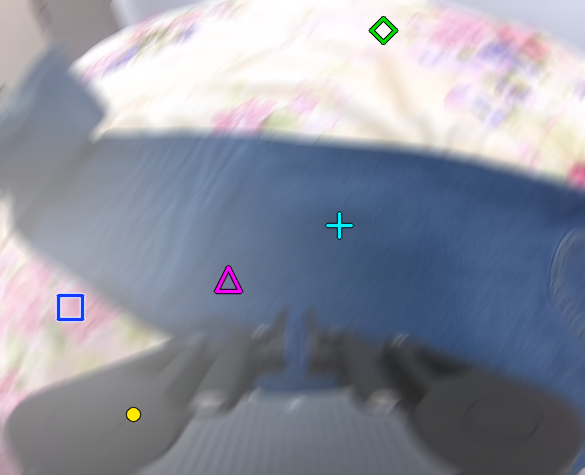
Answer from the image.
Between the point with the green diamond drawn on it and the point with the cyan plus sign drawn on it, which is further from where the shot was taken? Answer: The point with the green diamond drawn on it, it's more distant.
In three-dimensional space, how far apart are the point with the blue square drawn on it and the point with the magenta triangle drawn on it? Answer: roughly 171 mm
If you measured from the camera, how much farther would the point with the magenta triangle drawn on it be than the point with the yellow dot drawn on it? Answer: Roughly 165 mm farther from the camera.
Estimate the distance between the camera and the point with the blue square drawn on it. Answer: The depth is 221 mm.
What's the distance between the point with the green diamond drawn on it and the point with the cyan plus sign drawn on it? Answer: Around 427 mm, point to point.
